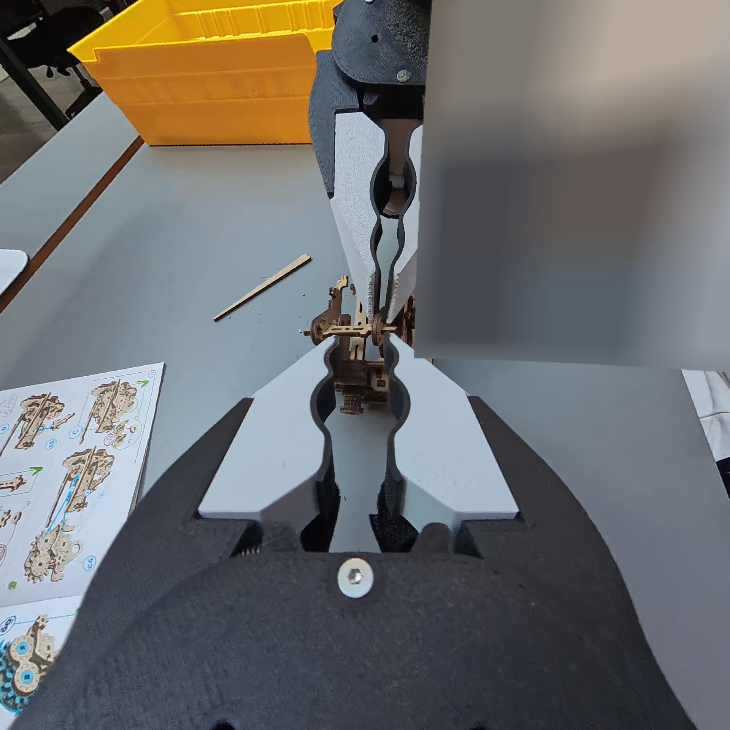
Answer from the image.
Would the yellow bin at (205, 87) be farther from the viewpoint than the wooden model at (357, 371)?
Yes.
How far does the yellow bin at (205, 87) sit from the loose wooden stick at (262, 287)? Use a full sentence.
The real-world distance between the loose wooden stick at (262, 287) and the yellow bin at (205, 87) is approximately 269mm.
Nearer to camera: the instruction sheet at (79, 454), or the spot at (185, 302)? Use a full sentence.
For the instruction sheet at (79, 454) versus the spot at (185, 302), closer to the camera is the instruction sheet at (79, 454).
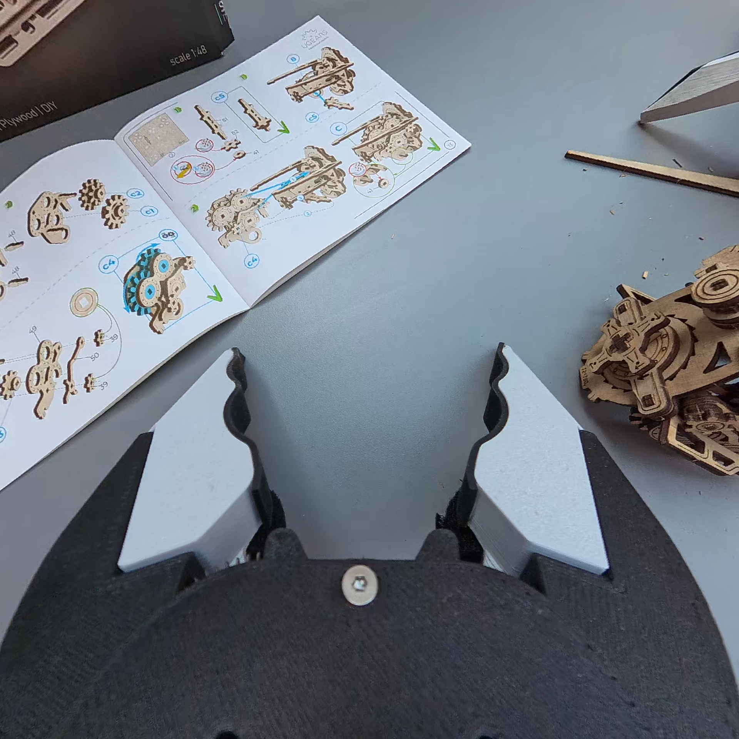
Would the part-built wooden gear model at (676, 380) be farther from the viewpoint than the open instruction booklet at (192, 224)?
No.
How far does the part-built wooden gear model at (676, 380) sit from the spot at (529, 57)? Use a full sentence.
The real-world distance between the spot at (529, 57) and the part-built wooden gear model at (676, 380) is approximately 214mm.
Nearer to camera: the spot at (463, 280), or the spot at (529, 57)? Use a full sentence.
For the spot at (463, 280) versus the spot at (529, 57), closer to the camera is the spot at (463, 280).
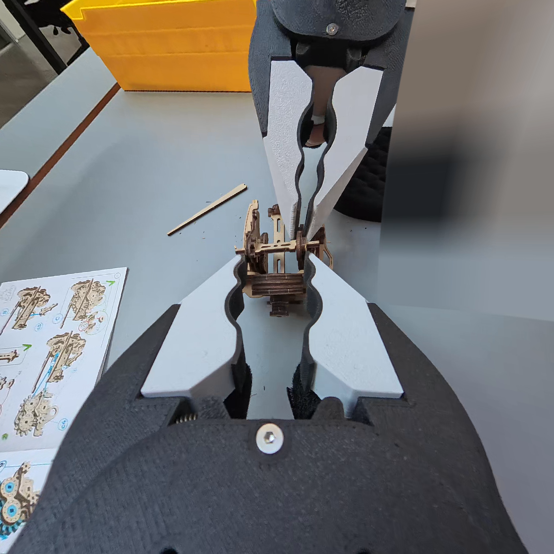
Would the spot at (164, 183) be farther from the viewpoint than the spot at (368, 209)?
Yes.
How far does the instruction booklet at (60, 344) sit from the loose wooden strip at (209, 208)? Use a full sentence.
The real-world distance between the loose wooden strip at (209, 208) and the instruction booklet at (60, 344) is approximately 191mm.
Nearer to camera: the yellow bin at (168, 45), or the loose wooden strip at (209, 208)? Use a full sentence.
For the yellow bin at (168, 45) versus the loose wooden strip at (209, 208), closer to the camera is the loose wooden strip.
